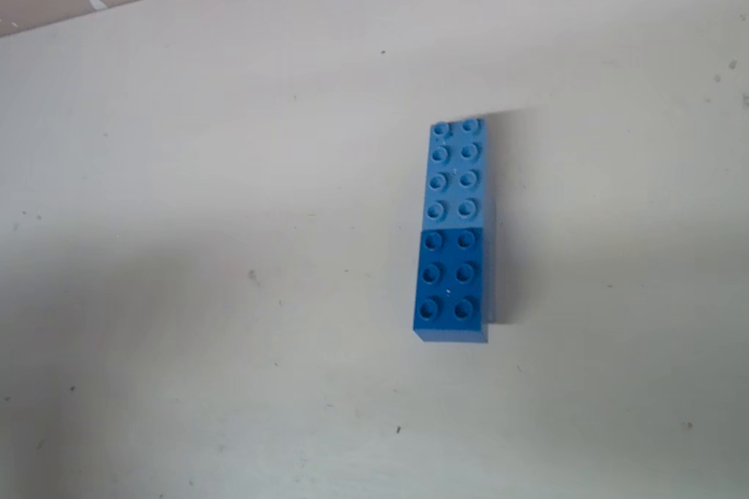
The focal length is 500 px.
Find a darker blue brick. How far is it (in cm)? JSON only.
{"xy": [453, 282], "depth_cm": 21.9}
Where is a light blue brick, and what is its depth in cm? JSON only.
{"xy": [459, 171], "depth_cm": 23.6}
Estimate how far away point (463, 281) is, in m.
0.217
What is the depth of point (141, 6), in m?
0.451
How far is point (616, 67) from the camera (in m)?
0.265
